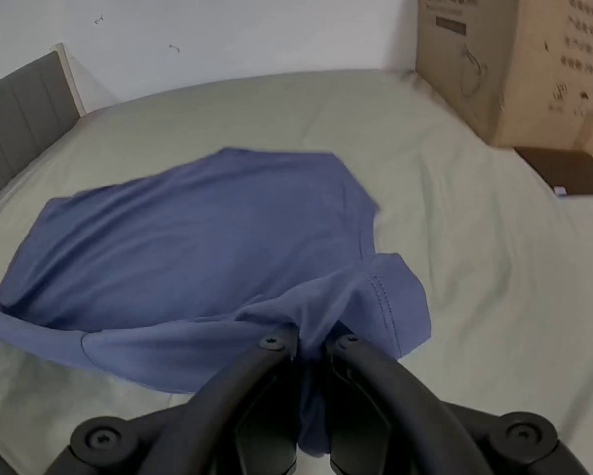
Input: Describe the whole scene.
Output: A black gripper is pinching part of a blue garment that lies on a bed with a pale sheet. A cardboard box stands on the right with a dark flat object beside it, and a grey padded headboard is on the left. A plain light-colored wall is behind the bed.
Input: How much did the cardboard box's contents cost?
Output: Can't tell from the photo
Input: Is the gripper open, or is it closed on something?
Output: Closed on some blue fabric
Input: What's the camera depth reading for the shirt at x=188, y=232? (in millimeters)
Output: Roughly 385 mm
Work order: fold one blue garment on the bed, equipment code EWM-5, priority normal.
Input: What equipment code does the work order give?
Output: The work order gives the equipment code EWM-5.
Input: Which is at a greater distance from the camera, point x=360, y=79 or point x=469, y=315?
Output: Point x=360, y=79
